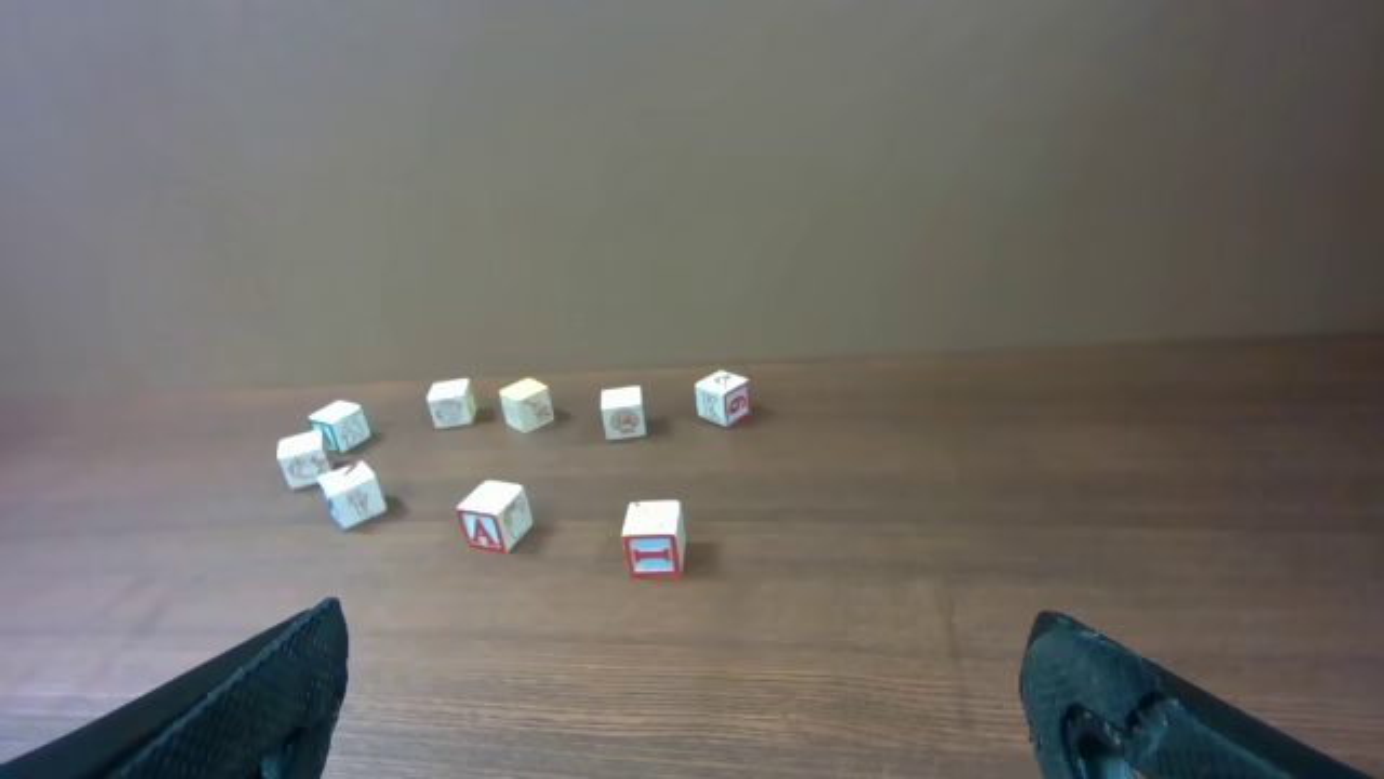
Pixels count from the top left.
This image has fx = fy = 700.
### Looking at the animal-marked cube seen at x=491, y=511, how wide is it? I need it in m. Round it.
About 0.05 m, judging by the image.

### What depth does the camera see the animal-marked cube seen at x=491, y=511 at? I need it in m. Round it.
About 0.41 m from the camera.

